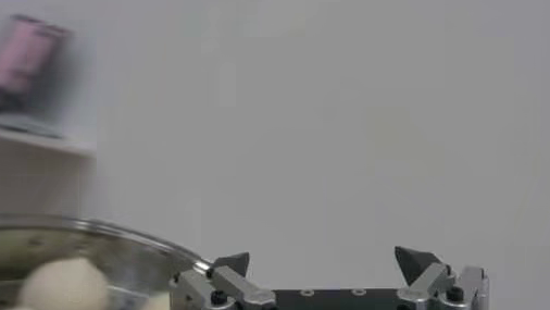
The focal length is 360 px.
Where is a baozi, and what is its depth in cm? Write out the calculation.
Location: (63, 287)
Opposite edges: (34, 272), (106, 307)
Apparent size = √((106 - 34)² + (307 - 272)²) = 80 px
Actual size ≈ 7.6 cm
Distance = focal length × actual size / apparent size = 360 × 7.6 / 80 = 34.2 cm
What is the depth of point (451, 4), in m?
0.58
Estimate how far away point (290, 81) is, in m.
0.68
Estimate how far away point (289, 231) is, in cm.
61.2
